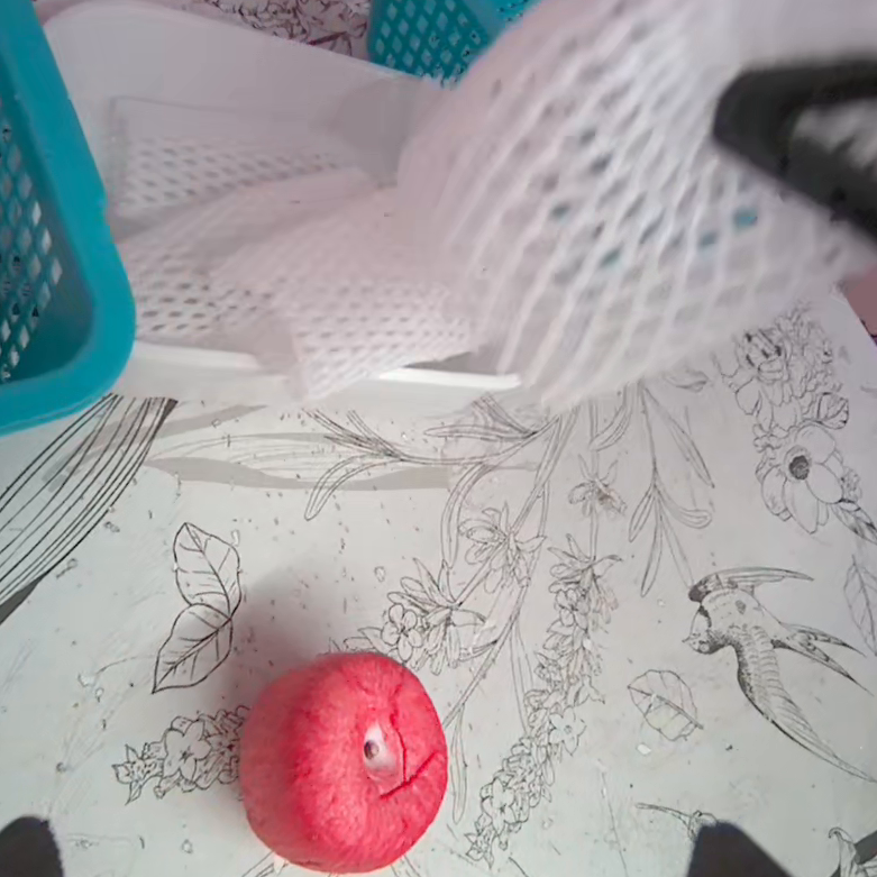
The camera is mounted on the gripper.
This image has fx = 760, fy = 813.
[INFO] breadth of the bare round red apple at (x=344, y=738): 7.4 cm
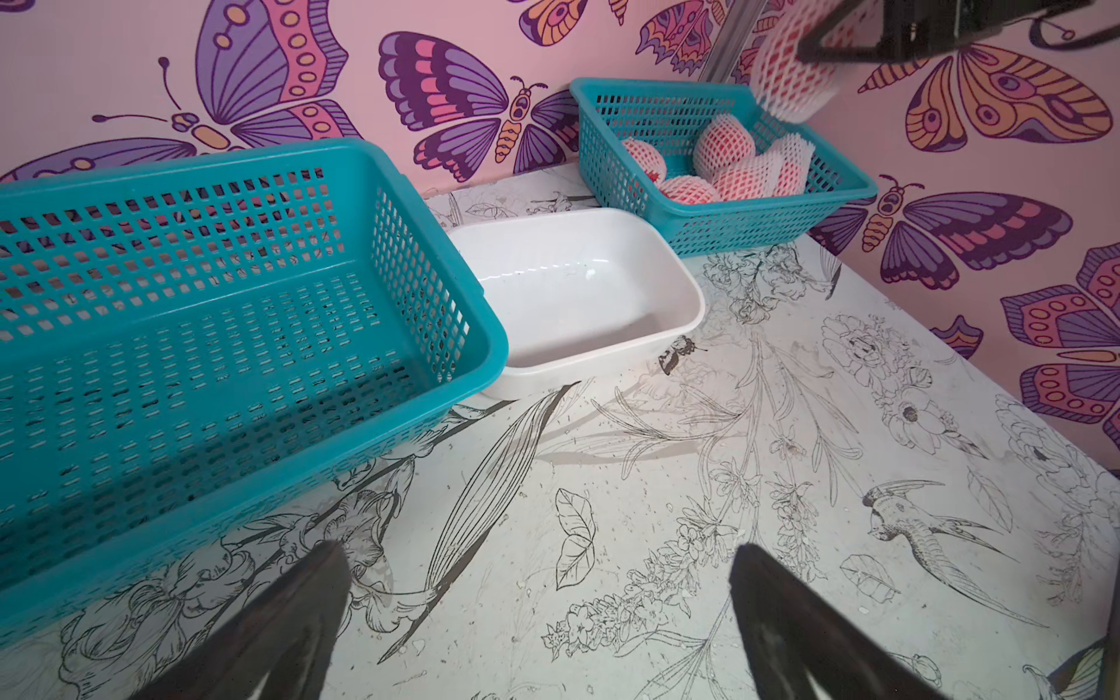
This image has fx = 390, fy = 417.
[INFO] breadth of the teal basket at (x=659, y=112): 37.6 cm
